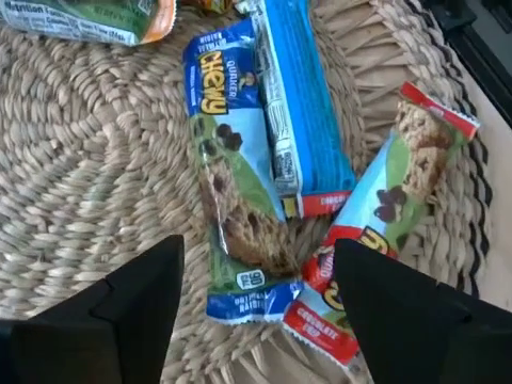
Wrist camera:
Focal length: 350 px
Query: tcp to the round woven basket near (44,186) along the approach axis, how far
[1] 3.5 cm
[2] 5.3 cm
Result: 2
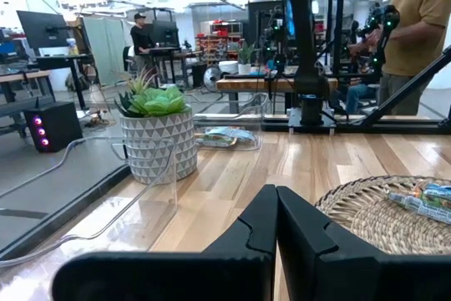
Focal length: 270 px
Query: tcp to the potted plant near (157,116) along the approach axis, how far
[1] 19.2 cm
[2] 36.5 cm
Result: 2
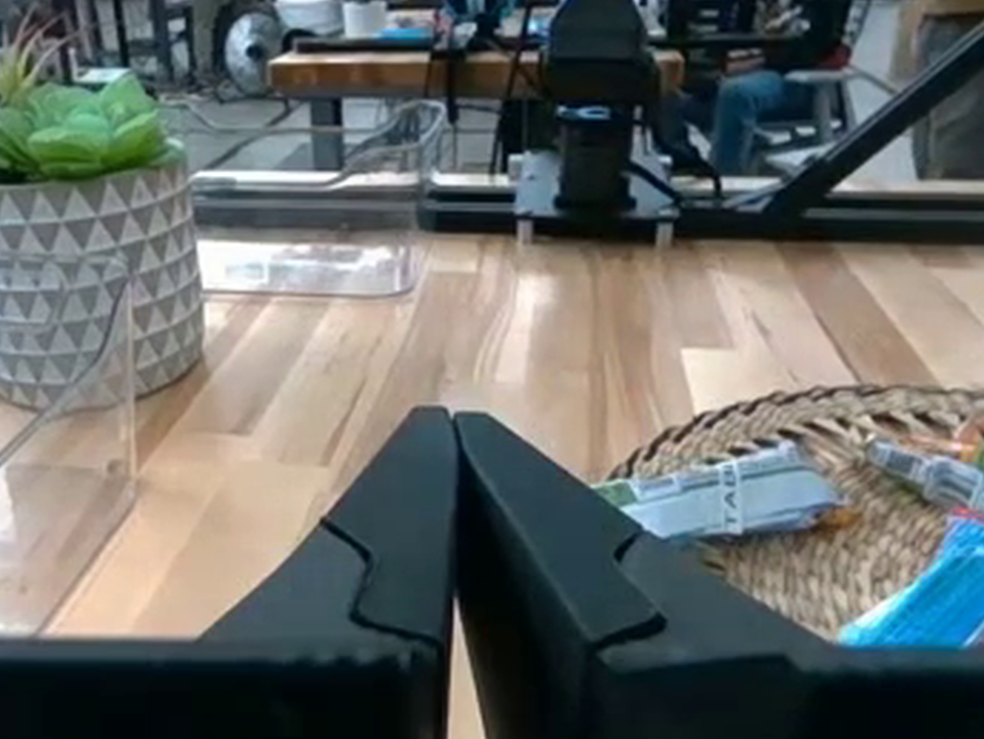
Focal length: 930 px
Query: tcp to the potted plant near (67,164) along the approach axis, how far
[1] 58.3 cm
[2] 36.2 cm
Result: 2
